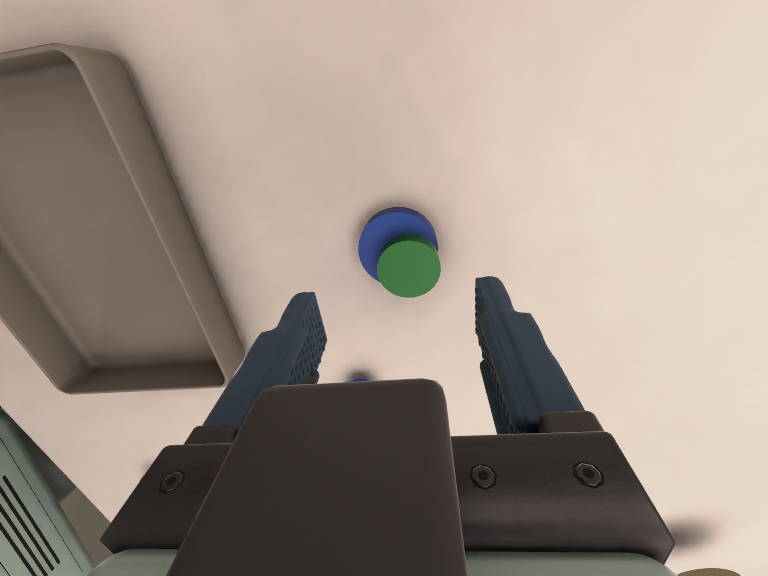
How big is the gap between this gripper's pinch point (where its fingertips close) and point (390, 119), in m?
0.114

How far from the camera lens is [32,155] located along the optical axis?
0.713 ft

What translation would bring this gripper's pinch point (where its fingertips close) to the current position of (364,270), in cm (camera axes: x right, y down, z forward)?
(-2.0, -2.3, 8.7)

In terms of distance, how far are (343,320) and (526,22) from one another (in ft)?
0.694

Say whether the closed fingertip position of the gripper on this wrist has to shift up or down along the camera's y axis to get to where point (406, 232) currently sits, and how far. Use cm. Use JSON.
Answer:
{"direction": "up", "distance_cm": 4.5}

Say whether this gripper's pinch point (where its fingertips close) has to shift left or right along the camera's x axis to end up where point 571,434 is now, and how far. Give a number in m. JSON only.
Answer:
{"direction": "right", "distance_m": 0.031}

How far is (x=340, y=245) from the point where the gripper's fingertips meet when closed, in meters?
0.095

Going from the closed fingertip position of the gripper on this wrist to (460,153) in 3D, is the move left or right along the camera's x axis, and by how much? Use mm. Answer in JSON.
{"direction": "right", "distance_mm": 40}

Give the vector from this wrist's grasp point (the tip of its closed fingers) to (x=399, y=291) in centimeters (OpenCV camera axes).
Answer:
(0.4, -0.8, 6.6)

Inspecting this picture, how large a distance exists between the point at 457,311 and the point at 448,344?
1.25 inches

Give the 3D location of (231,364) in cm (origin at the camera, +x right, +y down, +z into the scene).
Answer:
(-11.8, 5.9, 26.4)

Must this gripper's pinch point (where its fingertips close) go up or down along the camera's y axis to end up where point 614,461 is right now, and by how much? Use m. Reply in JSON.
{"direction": "down", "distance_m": 0.020}

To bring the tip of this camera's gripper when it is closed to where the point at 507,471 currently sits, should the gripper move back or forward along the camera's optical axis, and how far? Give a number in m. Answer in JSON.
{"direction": "back", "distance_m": 0.096}

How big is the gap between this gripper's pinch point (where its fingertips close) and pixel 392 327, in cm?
11.2

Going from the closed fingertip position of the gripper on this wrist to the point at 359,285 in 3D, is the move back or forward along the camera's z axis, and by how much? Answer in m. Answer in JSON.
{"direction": "forward", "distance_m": 0.093}

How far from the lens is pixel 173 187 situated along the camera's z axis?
217mm

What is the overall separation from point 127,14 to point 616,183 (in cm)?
28.7

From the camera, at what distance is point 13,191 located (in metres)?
0.230

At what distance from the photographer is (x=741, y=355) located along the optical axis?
258 mm

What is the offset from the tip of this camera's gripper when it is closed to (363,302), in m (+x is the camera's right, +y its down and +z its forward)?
(-0.021, 0.001, 0.100)
